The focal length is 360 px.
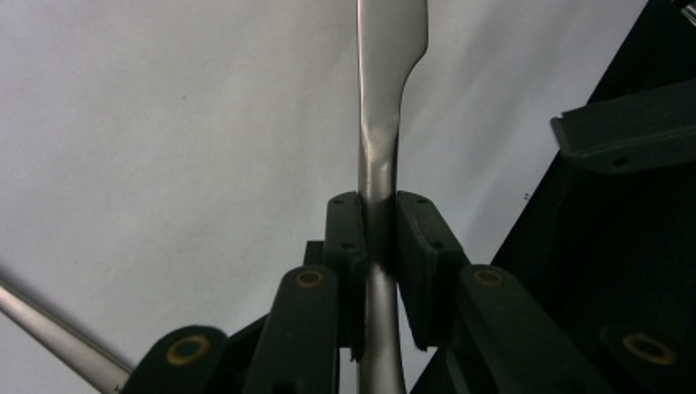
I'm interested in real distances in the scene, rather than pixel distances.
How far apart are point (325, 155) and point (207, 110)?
0.050m

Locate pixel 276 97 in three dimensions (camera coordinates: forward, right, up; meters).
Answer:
(0.144, -0.029, 0.040)

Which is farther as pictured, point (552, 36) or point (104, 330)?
point (552, 36)

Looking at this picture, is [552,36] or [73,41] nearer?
[73,41]

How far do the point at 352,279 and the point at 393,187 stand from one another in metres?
0.028

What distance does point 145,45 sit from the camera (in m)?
0.137

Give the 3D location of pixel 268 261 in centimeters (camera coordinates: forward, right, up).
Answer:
(14.1, -3.1, -2.6)

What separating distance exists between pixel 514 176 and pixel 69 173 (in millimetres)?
180

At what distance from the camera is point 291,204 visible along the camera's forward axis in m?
0.143

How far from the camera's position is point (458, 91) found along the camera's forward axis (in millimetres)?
156

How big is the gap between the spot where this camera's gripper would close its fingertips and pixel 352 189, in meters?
0.036

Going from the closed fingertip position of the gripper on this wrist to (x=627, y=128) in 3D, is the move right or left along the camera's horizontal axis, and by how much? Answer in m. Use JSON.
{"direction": "right", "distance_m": 0.062}

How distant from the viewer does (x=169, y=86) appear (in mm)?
138

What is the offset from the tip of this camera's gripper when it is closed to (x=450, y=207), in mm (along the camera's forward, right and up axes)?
(40, 35, 3)

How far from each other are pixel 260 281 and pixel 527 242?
4.71 inches

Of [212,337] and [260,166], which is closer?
[212,337]

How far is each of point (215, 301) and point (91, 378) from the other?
5.2 centimetres

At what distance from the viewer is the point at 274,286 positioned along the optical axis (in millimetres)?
141

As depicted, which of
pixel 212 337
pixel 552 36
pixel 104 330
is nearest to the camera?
pixel 212 337

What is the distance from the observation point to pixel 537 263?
16.5 centimetres

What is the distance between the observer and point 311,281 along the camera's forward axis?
0.066 m

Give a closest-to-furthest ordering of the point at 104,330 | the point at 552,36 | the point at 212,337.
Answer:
the point at 212,337 < the point at 104,330 < the point at 552,36

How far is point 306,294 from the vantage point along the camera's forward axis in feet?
0.204

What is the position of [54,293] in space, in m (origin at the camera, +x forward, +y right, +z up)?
(0.130, -0.107, -0.035)

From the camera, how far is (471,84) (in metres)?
0.157

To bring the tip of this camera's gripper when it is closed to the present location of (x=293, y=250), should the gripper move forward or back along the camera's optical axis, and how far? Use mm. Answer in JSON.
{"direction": "forward", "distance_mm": 30}

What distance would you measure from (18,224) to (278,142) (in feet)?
0.322
